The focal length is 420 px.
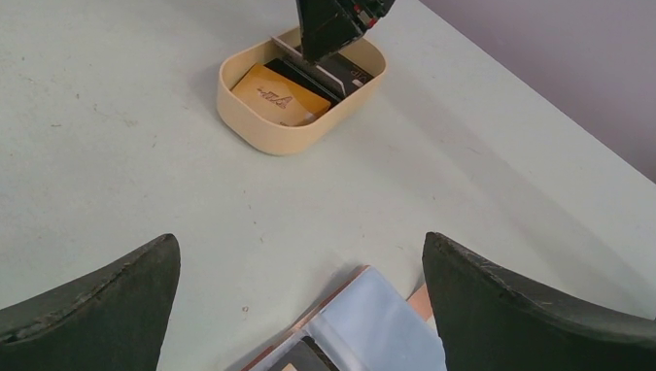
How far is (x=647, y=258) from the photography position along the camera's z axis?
1.518 ft

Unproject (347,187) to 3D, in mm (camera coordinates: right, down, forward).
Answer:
(17, 2, 383)

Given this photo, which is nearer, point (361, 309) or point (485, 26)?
point (361, 309)

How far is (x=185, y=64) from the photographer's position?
411mm

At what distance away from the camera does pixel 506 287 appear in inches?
3.72

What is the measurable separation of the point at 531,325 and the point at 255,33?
1.517ft

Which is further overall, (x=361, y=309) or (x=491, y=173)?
(x=491, y=173)

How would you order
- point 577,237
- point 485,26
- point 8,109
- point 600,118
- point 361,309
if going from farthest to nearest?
point 485,26
point 600,118
point 577,237
point 8,109
point 361,309

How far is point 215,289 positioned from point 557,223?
359mm

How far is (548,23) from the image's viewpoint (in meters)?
0.615

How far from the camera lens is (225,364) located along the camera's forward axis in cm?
26.1

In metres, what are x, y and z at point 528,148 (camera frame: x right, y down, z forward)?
(0.239, -0.045, 0.514)

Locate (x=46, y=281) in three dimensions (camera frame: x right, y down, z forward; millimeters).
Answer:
(-180, 61, 254)

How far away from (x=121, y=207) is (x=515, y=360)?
28.8 cm

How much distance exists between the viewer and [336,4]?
12.46 inches

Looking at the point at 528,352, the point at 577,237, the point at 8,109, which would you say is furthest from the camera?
the point at 577,237

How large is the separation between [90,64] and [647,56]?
660mm

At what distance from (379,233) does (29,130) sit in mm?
294

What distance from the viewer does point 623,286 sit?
42.4 cm

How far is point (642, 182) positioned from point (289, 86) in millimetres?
470

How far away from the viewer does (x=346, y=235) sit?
351 mm

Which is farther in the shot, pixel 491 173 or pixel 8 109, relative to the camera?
pixel 491 173

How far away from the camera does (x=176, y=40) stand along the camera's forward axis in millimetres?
427
